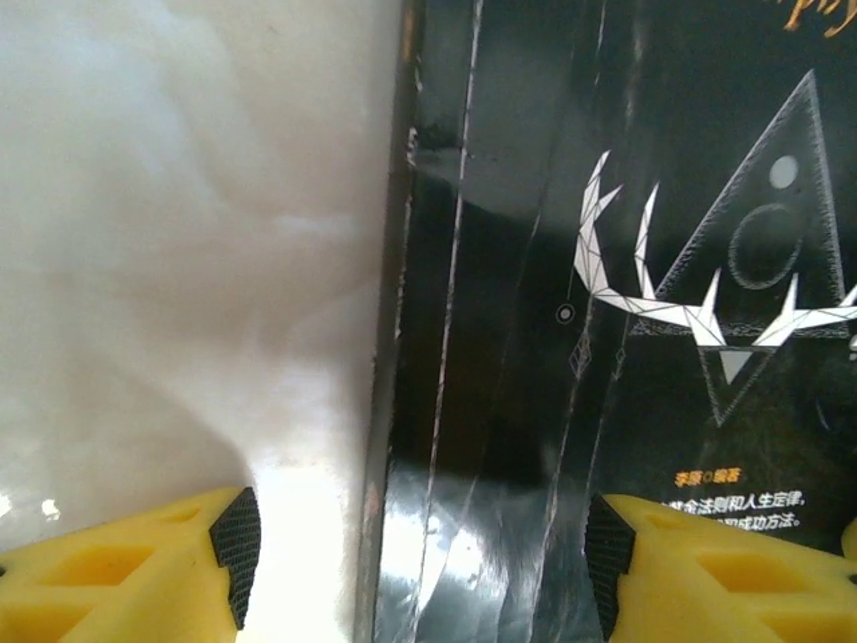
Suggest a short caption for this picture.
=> Yellow gripper over a worn black book
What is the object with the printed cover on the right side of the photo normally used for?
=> It is a book, which is normally used for reading.
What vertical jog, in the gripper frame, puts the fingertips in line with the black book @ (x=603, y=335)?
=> up 2.7 centimetres
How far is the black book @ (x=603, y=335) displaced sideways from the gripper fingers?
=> right 3.3 centimetres
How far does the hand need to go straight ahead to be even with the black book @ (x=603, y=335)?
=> ~1.9 centimetres
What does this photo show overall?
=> A worn black book with a creased cover lies on a pale, shiny surface. Its cover has a white antler-like design, thin geometric shapes, and some orange and white Chinese text. Two yellow gripper fingers with black ridged pads reach in from the bottom corners.
